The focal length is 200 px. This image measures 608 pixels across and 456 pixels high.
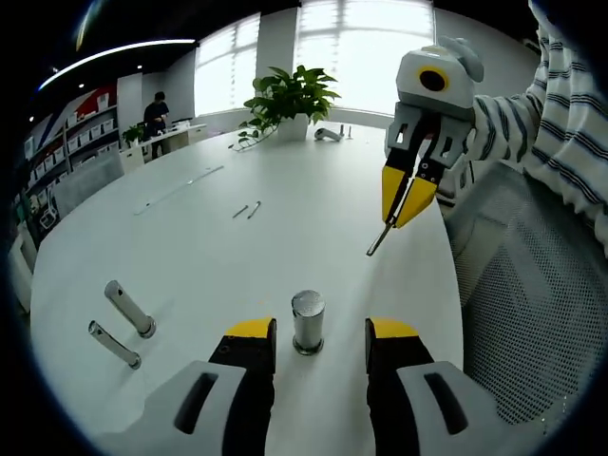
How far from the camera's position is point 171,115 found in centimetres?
307.7

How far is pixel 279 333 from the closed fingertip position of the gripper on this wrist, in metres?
0.061

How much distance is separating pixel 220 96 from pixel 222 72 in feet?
1.508

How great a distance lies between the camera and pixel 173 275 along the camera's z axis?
7.57 inches

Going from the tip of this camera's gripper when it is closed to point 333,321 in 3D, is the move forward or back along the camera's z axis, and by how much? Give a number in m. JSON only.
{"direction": "forward", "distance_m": 0.053}

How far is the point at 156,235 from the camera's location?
0.251 metres

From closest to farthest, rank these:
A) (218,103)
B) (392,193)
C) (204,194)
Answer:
(392,193)
(204,194)
(218,103)

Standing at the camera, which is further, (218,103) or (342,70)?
(218,103)

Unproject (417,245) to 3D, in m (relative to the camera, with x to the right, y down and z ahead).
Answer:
(0.143, 0.019, 0.263)

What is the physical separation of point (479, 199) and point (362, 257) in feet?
0.787

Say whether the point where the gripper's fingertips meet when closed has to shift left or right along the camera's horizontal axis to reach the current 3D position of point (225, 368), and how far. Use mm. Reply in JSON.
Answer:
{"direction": "left", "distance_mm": 36}

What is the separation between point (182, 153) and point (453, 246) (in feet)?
3.440

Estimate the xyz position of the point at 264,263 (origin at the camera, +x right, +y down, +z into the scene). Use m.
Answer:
(-0.061, 0.036, 0.224)

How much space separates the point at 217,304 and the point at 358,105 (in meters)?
2.510

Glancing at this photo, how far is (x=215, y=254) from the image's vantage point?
23.0cm

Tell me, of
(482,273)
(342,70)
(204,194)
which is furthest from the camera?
(342,70)

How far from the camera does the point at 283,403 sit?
0.346 ft

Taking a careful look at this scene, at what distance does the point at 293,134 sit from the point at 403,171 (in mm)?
751

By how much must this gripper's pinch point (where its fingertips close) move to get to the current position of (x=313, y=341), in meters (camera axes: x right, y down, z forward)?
(-0.006, 0.022, 0.017)

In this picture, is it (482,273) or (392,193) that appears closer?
(392,193)

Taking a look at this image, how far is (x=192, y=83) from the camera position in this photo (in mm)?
2548

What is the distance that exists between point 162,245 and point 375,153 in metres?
0.742

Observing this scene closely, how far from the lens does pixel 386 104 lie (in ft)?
6.240

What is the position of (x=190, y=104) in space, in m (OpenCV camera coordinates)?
(-2.547, -2.570, 2.812)

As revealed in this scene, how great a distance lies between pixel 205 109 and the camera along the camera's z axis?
9.200ft

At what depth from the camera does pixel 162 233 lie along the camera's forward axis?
0.256 metres

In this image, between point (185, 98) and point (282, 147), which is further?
point (185, 98)
